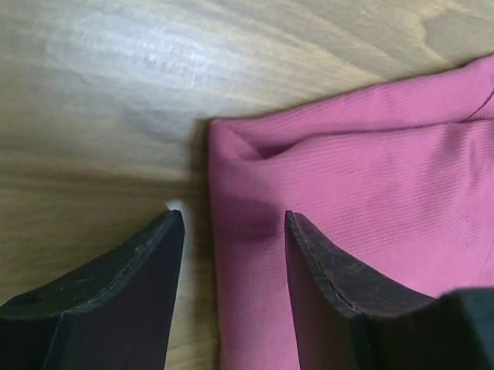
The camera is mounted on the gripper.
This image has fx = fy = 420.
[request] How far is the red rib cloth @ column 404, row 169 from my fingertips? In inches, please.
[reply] 4.0 inches.
